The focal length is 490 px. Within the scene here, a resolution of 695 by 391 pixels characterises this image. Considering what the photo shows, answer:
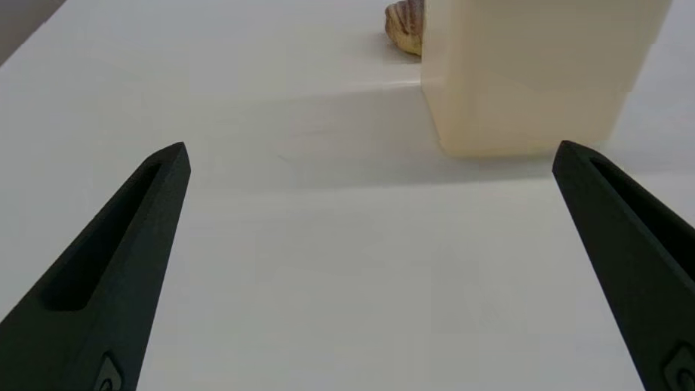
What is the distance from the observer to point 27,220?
10.95 inches

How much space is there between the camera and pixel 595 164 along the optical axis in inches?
4.26

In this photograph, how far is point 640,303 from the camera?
8.8 cm

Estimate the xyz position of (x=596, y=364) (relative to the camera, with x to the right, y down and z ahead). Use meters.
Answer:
(0.106, 0.072, 0.210)

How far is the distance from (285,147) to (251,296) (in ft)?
0.38

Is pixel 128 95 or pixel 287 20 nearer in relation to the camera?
pixel 128 95

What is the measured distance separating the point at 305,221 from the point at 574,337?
5.68 inches

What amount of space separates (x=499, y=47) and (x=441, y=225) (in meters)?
0.10

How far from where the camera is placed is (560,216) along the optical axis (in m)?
0.27

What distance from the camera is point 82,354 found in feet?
0.22

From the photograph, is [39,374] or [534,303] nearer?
[39,374]

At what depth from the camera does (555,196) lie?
284 mm

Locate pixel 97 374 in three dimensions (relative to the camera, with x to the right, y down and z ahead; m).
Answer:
(-0.036, 0.026, 0.071)

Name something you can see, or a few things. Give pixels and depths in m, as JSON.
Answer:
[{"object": "bin", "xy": [534, 41], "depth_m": 0.252}]

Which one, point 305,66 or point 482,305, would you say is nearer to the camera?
point 482,305

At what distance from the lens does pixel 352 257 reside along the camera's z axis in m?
0.25

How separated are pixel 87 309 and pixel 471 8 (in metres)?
0.22

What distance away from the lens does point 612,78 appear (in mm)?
271
